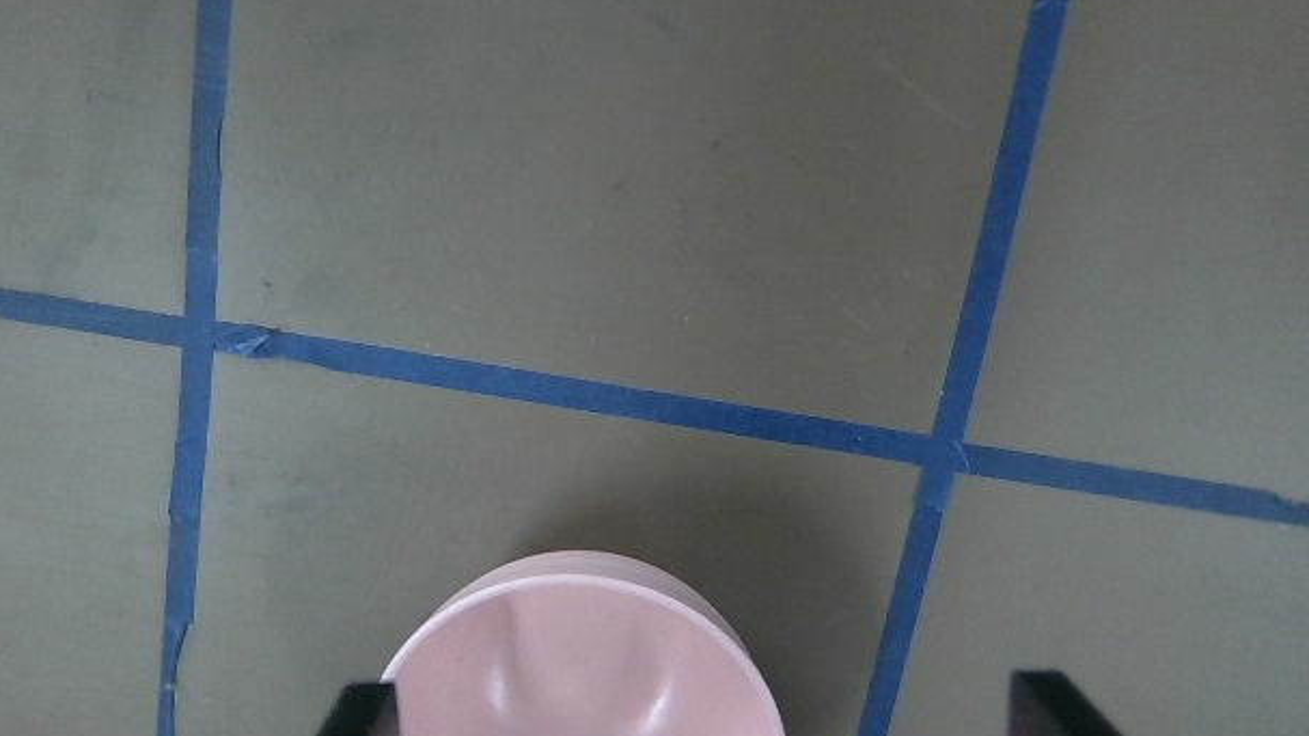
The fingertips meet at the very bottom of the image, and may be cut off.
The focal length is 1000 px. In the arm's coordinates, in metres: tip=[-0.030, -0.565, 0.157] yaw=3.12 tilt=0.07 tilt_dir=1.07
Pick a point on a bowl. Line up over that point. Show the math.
Bowl: pixel (587, 713)
Spot straight below the gripper: (680, 442)
Offset right in the picture: about -0.032 m
Offset up in the picture: about -0.093 m
Picture right, in the arm's axes = (cos(yaw), sin(yaw)) = (cos(3.12), sin(3.12)) = (-1.000, 0.022)
Picture up, in the arm's axes = (-sin(yaw), cos(yaw)) = (-0.022, -1.000)
Move = offset right * picture right + offset up * picture up = -0.032 * (-1.000, 0.022) + (-0.093) * (-0.022, -1.000) = (0.034, 0.092) m
New position = tip + move = (-0.030, -0.565) + (0.034, 0.092) = (0.004, -0.473) m
Distance to move = sqrt(0.034^2 + 0.092^2) = 0.098 m
Already lined up (within 0.02 m)? 0.098 >= 0.02, so no
